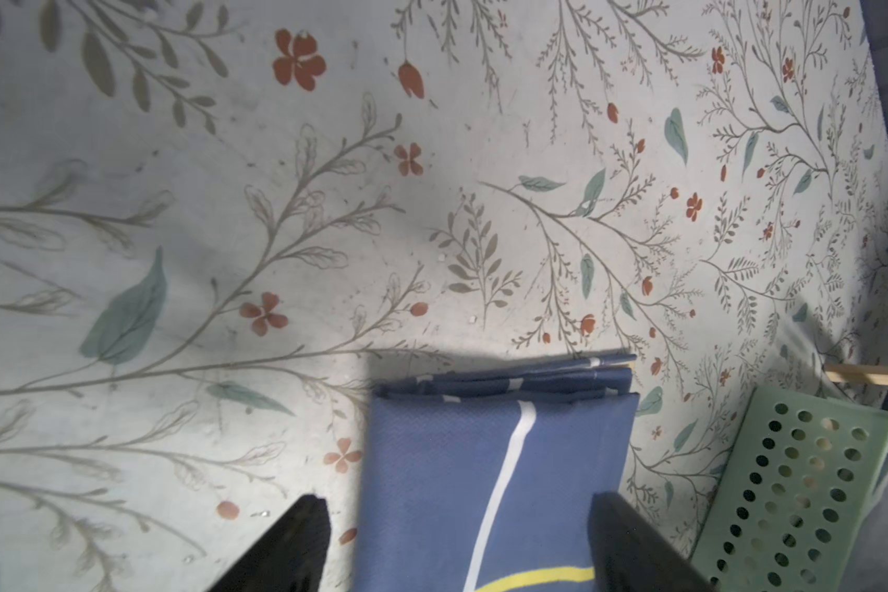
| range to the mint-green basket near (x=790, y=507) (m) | 0.267 |
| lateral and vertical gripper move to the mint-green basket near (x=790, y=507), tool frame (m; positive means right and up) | 0.257, -0.157 |
